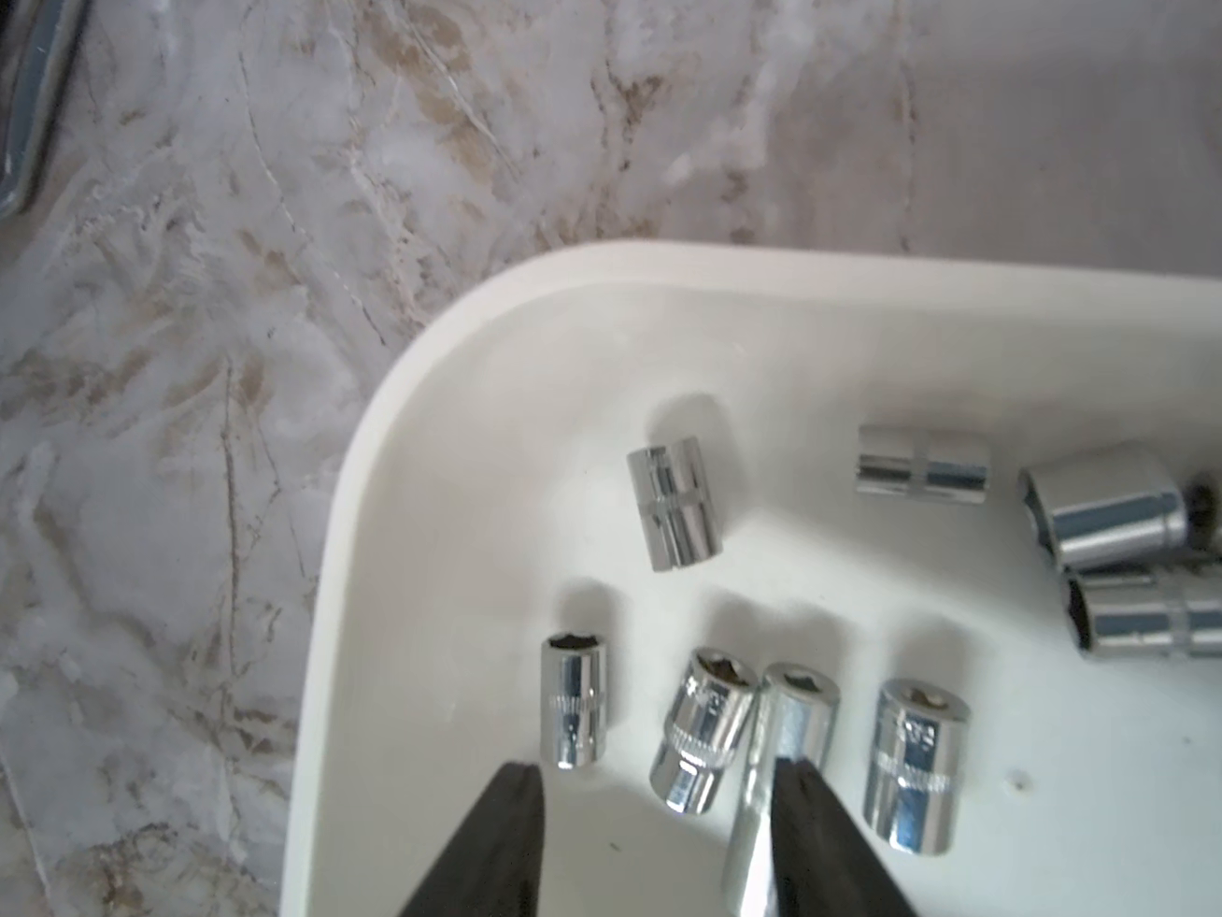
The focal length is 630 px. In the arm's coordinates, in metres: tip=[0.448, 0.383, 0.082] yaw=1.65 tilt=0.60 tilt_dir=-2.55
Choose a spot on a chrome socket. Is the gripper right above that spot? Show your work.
Chrome socket: pixel (713, 702)
Where the gripper would land: (728, 694)
Error right in the picture ≈ -0.003 m
Error up in the picture ≈ -0.002 m
Picture right, in the arm's axes = (cos(yaw), sin(yaw)) = (cos(1.65), sin(1.65)) = (-0.079, 0.997)
Picture up, in the arm's axes = (-sin(yaw), cos(yaw)) = (-0.997, -0.079)
Move = error right * picture right + error up * picture up = -0.003 * (-0.079, 0.997) + (-0.002) * (-0.997, -0.079) = (0.002, -0.003) m
Goal = tip + move = (0.448, 0.383) + (0.002, -0.003) = (0.450, 0.380) m
Length of the move = sqrt(0.002^2 + (-0.003)^2) = 0.004 m
Lined up (within 0.02 m)? 0.004 < 0.02, so yes
